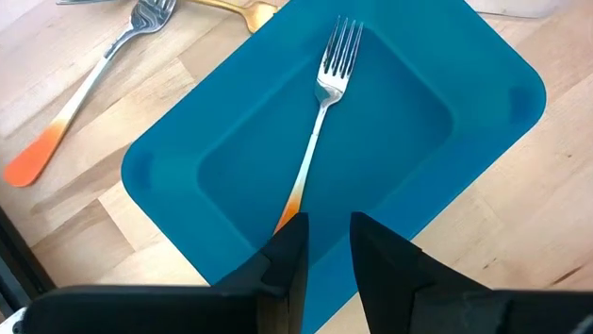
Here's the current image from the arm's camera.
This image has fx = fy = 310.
> Please tell me the depth of point (426, 175) as seen from the camera.
Approximately 20.2 centimeters
> Would you say the blue tray at (467, 102) lies more than 30 centimeters from where the camera is? Return a boolean.
False
> Give me the direct distance from the blue tray at (467, 102) to point (426, 175).
Approximately 5.3 centimeters
